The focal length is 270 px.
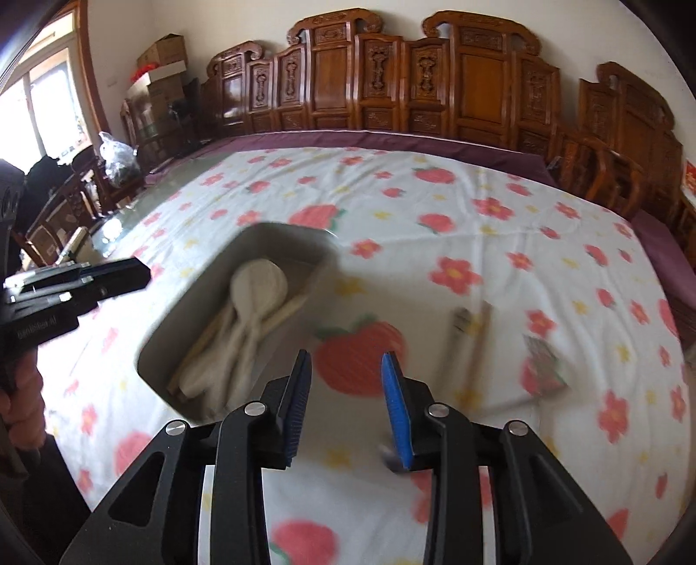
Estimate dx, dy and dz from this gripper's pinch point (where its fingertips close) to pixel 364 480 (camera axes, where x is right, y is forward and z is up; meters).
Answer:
(0.012, 0.028, -0.097)

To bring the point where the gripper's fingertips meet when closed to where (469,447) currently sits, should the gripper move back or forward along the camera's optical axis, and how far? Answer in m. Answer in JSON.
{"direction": "back", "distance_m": 0.069}

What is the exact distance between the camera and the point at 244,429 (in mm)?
67

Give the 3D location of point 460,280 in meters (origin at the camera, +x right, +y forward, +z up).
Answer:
(0.124, 0.272, 0.014)

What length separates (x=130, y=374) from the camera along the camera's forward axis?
225 mm

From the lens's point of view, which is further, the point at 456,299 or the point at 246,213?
the point at 246,213

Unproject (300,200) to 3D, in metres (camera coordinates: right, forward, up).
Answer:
(-0.075, 0.419, 0.153)

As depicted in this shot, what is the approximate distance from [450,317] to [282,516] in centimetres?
22.7

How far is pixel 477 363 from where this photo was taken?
20.8 cm

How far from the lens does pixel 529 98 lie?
676 millimetres

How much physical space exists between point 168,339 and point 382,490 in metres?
0.23

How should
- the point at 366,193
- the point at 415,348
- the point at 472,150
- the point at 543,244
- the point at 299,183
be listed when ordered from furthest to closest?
the point at 472,150 → the point at 299,183 → the point at 366,193 → the point at 543,244 → the point at 415,348

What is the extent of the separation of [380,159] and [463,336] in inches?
16.96

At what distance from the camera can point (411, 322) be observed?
0.800 ft

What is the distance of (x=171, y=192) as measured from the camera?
0.58m

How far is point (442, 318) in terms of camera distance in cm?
24.4

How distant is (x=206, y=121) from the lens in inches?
55.71

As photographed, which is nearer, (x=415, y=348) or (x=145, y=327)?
(x=415, y=348)

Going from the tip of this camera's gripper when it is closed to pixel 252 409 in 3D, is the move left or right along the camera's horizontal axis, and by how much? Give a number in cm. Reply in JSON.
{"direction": "left", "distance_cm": 3.1}

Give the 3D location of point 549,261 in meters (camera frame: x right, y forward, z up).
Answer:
(0.269, 0.278, 0.042)

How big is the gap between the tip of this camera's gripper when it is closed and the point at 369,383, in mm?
90

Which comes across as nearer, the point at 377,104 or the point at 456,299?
the point at 456,299

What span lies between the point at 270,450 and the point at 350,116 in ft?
4.44

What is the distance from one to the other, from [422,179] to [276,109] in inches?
48.59

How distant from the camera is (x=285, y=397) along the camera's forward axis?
8.6 centimetres

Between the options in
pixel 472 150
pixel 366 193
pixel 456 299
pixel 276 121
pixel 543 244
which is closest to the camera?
pixel 456 299

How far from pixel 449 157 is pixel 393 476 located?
0.92 m
